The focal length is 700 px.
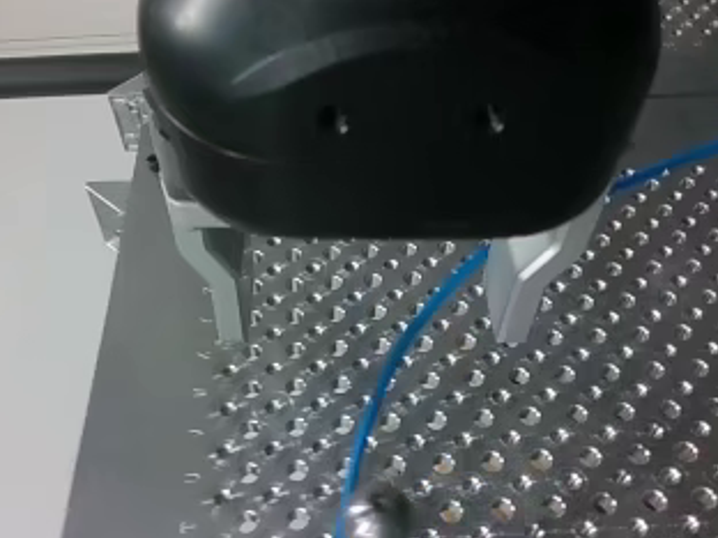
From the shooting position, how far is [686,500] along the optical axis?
281 mm

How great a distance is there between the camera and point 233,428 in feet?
0.972

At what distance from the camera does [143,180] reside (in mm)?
399

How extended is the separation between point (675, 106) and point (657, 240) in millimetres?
120

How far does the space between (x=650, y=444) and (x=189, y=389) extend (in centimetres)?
19.8

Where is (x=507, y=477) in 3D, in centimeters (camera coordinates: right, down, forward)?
(6.0, 8.5, 28.5)

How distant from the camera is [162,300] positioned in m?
0.341

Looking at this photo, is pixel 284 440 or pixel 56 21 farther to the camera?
pixel 56 21

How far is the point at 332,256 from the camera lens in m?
0.366

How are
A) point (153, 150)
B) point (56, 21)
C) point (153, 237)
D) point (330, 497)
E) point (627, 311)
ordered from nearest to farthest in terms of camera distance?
point (330, 497)
point (627, 311)
point (153, 237)
point (153, 150)
point (56, 21)

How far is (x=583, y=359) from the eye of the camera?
0.325 metres

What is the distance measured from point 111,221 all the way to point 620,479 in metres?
0.301

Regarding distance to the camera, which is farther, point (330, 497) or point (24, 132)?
point (24, 132)

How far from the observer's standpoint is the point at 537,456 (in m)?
0.294

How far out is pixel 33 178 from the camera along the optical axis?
44.2 centimetres

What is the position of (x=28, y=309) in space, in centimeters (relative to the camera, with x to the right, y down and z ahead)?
(-16.8, 2.0, 34.7)

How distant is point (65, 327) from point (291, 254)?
119 millimetres
